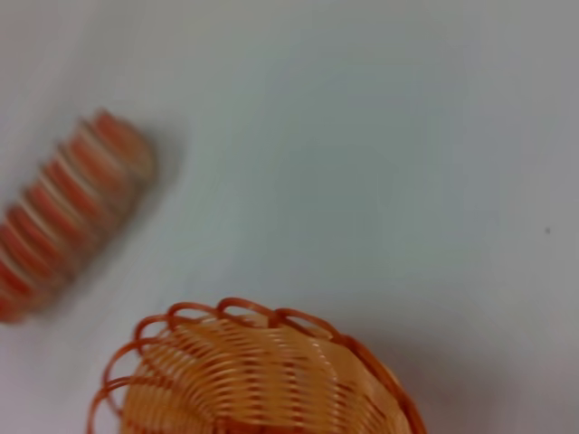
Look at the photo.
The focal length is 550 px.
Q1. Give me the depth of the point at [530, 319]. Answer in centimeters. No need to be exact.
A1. About 23 centimeters.

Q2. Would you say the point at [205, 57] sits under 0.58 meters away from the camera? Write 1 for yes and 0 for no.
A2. 1

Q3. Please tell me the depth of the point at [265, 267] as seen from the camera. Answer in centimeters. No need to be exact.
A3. About 29 centimeters.

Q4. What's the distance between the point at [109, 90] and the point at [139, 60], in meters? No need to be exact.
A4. About 0.03 meters.

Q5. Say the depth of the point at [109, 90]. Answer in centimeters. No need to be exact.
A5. About 39 centimeters.

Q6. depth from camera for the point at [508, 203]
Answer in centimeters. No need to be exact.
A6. About 24 centimeters.

